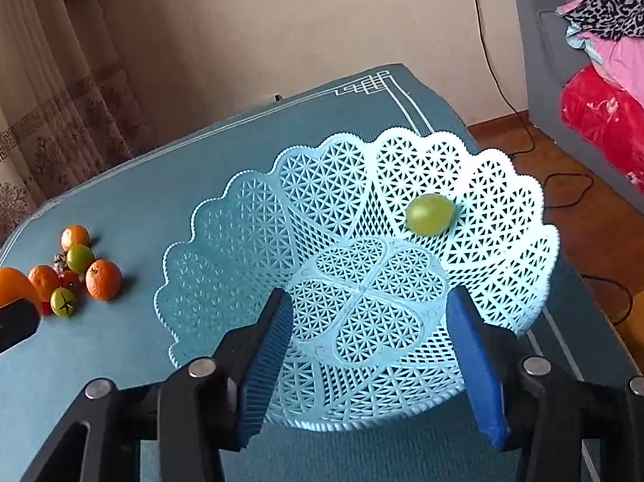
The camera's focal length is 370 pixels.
If a person looks straight into the lens, is the orange fruit near (102, 277) on their right side relative to the green tomato near (431, 214)? -> Yes
Would the orange fruit near (102, 277) have to shift left in the image to move horizontally toward the green tomato near (431, 214)? -> No
